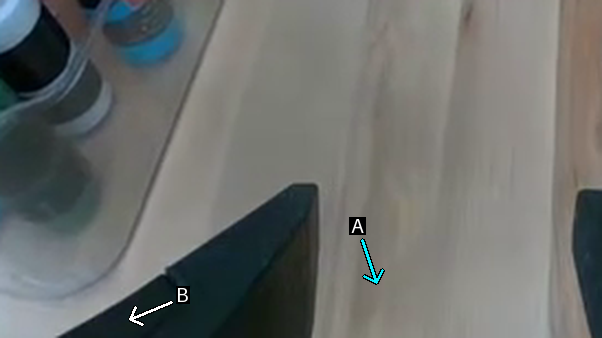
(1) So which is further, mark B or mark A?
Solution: mark A
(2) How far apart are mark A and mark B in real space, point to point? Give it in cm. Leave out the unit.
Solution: 20.4
